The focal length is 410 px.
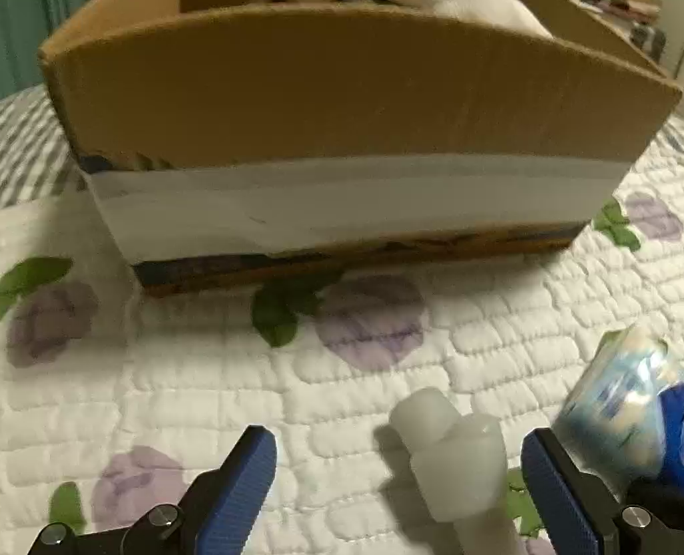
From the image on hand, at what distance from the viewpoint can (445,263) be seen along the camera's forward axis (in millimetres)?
181

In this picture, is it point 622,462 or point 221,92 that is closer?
point 221,92

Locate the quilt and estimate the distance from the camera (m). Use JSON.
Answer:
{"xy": [68, 412], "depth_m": 0.122}

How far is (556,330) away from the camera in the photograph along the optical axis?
0.532 feet

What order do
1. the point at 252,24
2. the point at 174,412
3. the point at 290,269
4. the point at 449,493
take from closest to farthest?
the point at 252,24 → the point at 449,493 → the point at 174,412 → the point at 290,269

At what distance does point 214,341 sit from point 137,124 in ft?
0.285

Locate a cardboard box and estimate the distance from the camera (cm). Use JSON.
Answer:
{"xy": [347, 100], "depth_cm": 10.1}

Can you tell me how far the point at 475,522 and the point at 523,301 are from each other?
105 millimetres

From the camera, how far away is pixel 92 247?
167 millimetres

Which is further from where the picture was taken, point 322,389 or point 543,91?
point 322,389

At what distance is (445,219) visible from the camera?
0.492 feet

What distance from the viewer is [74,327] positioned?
0.143 meters

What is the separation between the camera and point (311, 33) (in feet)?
0.277

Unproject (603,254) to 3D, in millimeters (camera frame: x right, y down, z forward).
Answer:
(140, -16, 190)

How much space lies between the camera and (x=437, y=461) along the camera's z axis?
0.109m

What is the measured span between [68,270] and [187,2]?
17.3 centimetres

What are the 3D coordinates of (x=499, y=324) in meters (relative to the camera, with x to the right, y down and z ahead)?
(0.066, 0.019, 0.164)

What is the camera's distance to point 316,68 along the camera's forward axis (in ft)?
0.302

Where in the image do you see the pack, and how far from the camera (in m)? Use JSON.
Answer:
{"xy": [644, 412], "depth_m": 0.116}

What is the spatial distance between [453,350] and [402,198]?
0.208ft
